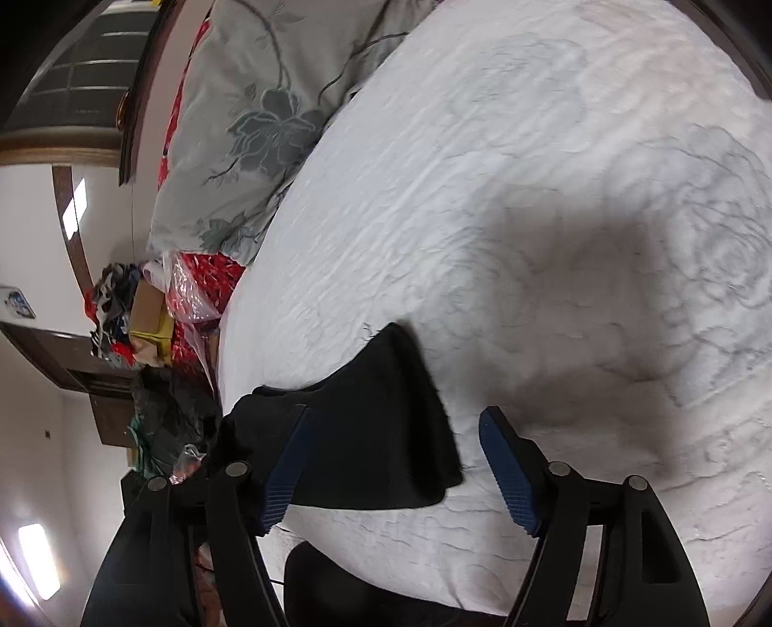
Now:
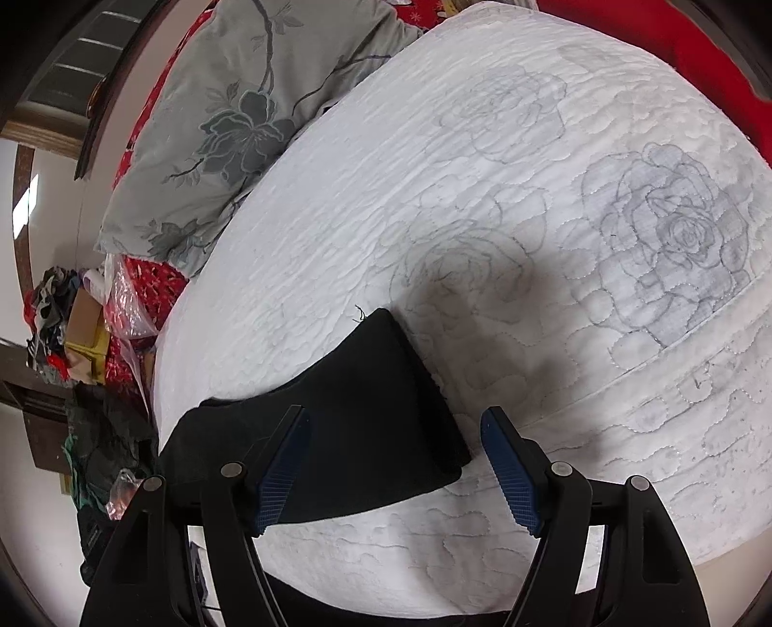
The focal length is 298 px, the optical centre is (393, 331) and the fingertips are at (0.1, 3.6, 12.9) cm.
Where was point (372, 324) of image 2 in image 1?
[380, 341]
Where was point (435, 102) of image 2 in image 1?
[448, 84]
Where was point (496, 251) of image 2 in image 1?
[503, 266]
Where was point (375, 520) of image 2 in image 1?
[386, 515]
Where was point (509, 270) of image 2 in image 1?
[515, 290]
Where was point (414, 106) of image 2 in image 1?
[428, 91]
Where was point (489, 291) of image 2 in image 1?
[495, 312]
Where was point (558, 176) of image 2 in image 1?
[577, 172]
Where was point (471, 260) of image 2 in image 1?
[478, 276]
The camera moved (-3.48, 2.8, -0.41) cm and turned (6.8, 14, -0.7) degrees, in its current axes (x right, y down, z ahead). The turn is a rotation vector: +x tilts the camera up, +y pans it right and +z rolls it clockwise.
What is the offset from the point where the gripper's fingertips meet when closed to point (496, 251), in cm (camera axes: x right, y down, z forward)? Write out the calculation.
Same point in image 1: (503, 266)
Lens distortion: small
Corrected for the turn = (503, 266) rotated by (-6.8, -14, 0.7) degrees = (425, 306)
Disparity in x = 425 − 496 = -71 px
Pixels from centre = 425 − 393 = 32 px
Depth = (focal length × move right − pixels from centre × move ahead) / disparity = (298 × (-3.48) − 32 × (-0.41)) / (-71) = (-1037.04 − (-13.12)) / (-71) = -1023.92 / (-71) = 14.4 cm
Right of the camera ≈ 5.4 cm
Down from the camera ≈ -4.2 cm
From the fingertips = (right, down, depth) − fingertips = (5.4, -4.2, 14.4) − (0.1, 3.6, 12.9) = (5.3, -7.8, 1.5) cm
Would closing now pinch that exact spot? no
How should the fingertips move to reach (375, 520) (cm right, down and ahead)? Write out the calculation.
Same point in image 1: (386, 515)
Lens distortion: large, but it mostly cancels out here
Corrected for the turn = (386, 515) rotated by (-6.8, -14, 0.7) degrees = (304, 576)
Disparity in x = 304 − 375 = -71 px
Pixels from centre = 304 − 393 = -89 px
Depth = (focal length × move right − pixels from centre × move ahead) / disparity = (298 × (-3.48) − (-89) × (-0.41)) / (-71) = (-1037.04 − 36.49) / (-71) = -1073.53 / (-71) = 15.1 cm
Right of the camera ≈ -1.1 cm
Down from the camera ≈ 11.2 cm
From the fingertips = (right, down, depth) − fingertips = (-1.1, 11.2, 15.1) − (0.1, 3.6, 12.9) = (-1.2, 7.6, 2.2) cm
Would closing now pinch that exact spot? no
